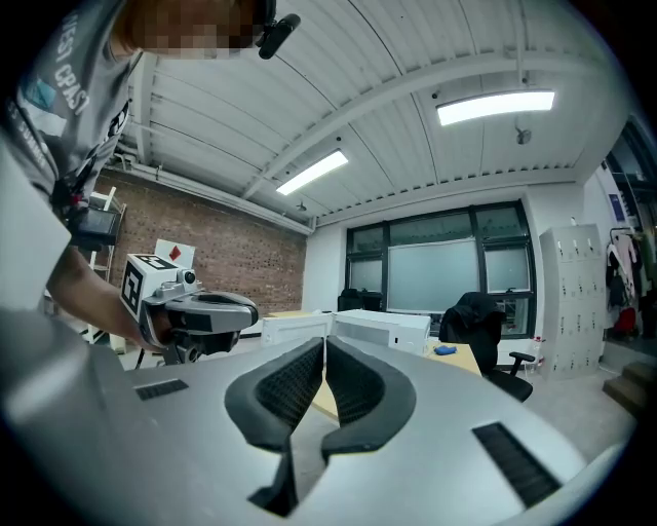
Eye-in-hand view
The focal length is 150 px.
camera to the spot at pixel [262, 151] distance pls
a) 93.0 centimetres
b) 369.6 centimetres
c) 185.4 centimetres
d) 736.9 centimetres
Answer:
c
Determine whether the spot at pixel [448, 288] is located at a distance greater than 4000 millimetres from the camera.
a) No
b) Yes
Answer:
a
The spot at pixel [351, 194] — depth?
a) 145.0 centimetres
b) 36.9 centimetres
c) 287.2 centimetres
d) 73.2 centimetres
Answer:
c
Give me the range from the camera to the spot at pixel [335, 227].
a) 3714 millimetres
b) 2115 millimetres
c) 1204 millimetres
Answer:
a
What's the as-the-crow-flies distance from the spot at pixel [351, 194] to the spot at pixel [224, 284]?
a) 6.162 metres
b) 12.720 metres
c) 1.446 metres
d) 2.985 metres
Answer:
d
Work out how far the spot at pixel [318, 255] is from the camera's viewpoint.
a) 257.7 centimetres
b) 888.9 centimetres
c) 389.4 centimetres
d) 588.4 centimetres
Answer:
c
